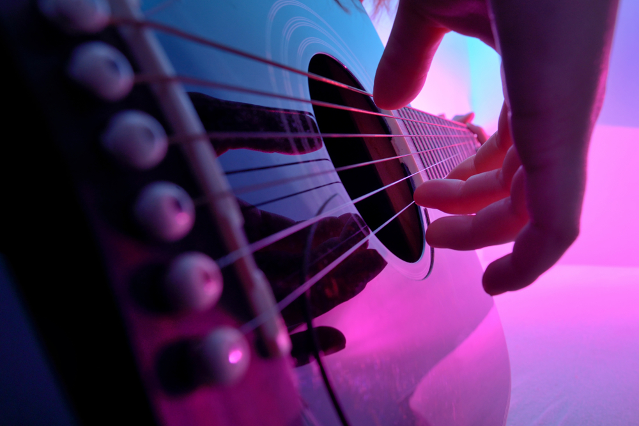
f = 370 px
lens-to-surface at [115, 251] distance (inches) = 2
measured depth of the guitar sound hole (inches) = 6
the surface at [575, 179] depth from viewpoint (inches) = 3
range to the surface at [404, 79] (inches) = 5
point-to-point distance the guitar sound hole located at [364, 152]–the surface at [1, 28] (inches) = 5
